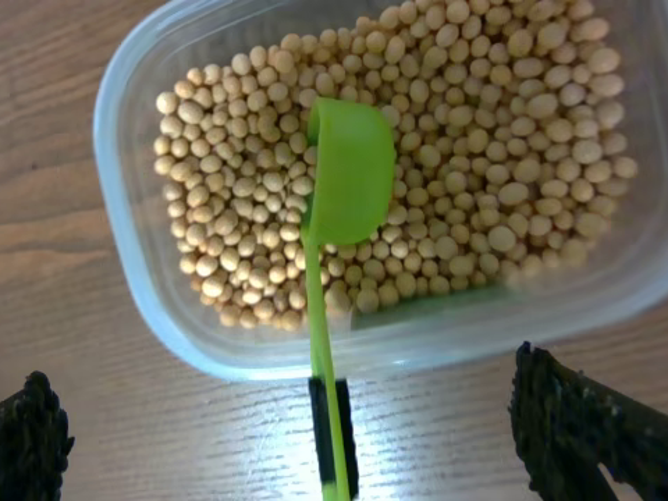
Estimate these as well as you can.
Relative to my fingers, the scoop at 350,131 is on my right.
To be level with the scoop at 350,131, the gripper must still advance 2.3 in.
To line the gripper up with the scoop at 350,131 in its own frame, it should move 0.9 in right and 1.9 in up.
